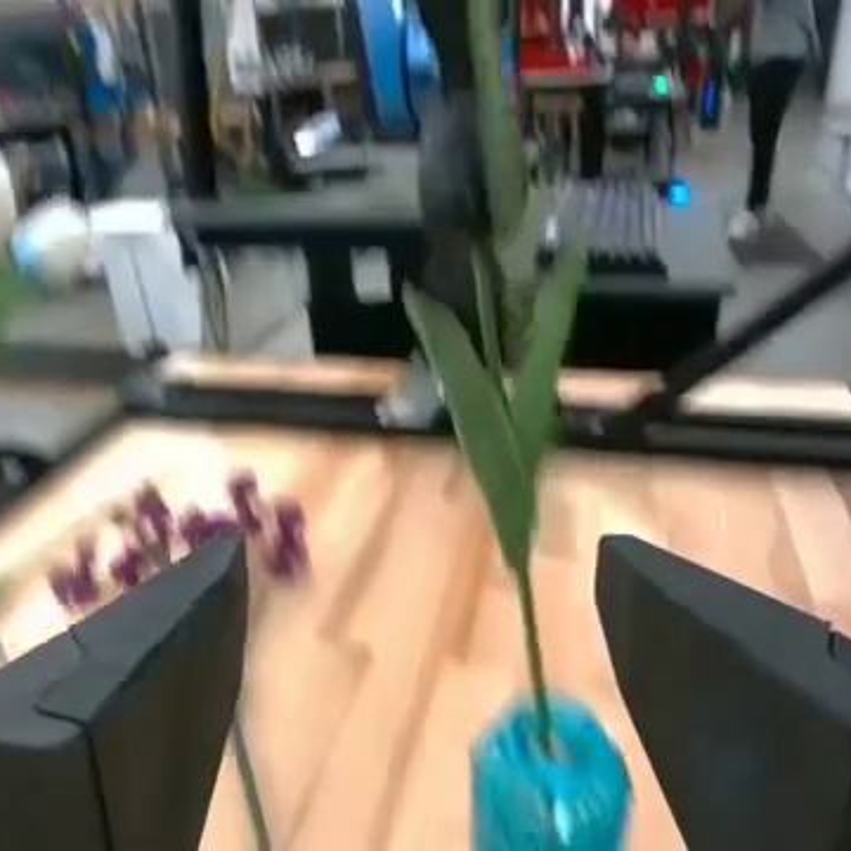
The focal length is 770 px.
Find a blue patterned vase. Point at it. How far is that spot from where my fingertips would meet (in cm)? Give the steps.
Where the fingertips would meet: pixel (427, 566), depth ≈ 11.0 cm
Blue patterned vase: pixel (551, 800), depth ≈ 24.6 cm
Ahead = object depth - fingertip depth = 24.6 - 11.0 = 13.6 cm
Right of the fingertips ≈ 5.3 cm
Down from the fingertips ≈ 10.0 cm
Total distance = sqrt(ahead^2 + right^2 + down^2) = sqrt(13.6^2 + 5.3^2 + 10.0^2) = 17.7 cm
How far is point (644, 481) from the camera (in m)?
0.641
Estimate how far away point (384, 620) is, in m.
0.509
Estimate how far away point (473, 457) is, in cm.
23.7
